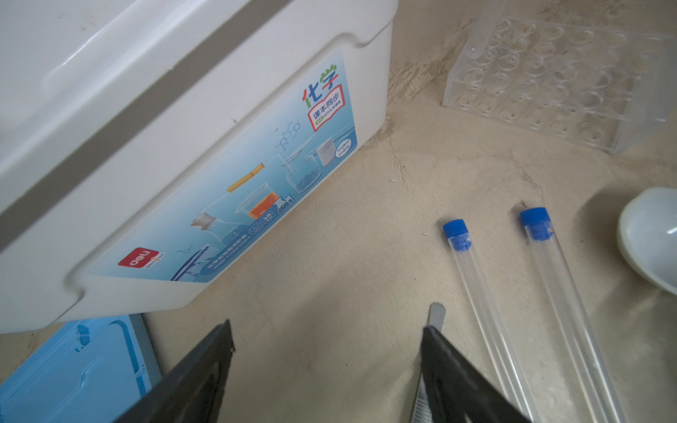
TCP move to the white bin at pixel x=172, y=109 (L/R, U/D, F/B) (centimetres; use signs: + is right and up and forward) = (-6.0, 7.7, 4.1)
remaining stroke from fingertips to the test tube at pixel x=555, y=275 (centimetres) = 5.9
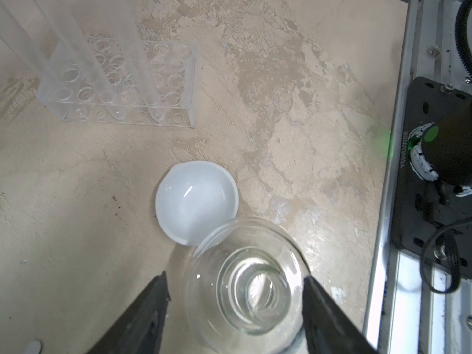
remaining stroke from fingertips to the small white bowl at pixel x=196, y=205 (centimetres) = 9.1
